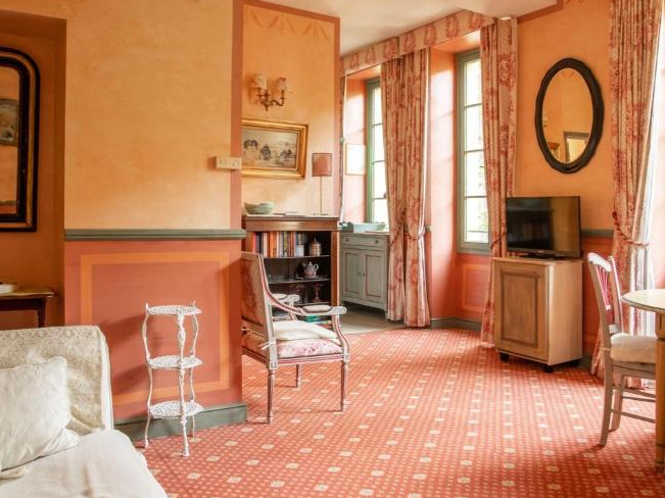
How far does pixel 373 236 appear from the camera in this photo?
8644 millimetres

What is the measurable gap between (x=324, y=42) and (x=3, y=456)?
5.64m

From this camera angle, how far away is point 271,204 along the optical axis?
651 centimetres

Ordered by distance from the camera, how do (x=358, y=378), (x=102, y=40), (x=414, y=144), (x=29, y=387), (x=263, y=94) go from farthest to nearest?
1. (x=414, y=144)
2. (x=263, y=94)
3. (x=358, y=378)
4. (x=102, y=40)
5. (x=29, y=387)

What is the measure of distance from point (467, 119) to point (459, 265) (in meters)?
1.70

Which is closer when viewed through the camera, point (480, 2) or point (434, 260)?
point (480, 2)

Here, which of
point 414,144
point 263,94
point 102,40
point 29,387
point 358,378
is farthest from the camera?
point 414,144

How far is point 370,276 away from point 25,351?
6.42m

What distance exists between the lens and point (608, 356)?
11.5ft

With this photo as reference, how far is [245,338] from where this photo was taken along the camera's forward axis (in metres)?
4.71

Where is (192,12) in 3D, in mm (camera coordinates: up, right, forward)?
(1360, -801, 4018)

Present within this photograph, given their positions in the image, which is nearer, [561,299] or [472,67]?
[561,299]

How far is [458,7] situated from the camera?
265 inches

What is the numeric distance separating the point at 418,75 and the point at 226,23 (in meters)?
4.06

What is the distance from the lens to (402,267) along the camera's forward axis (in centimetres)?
795

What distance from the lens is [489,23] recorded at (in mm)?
6565

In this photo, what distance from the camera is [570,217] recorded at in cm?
550

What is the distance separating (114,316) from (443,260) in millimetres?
4652

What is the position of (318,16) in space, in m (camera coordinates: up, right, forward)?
(2.34, -0.13, 6.94)

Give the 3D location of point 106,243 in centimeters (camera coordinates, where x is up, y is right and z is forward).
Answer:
(2, -125, 381)

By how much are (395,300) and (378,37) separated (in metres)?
3.17

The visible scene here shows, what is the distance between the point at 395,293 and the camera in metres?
8.04
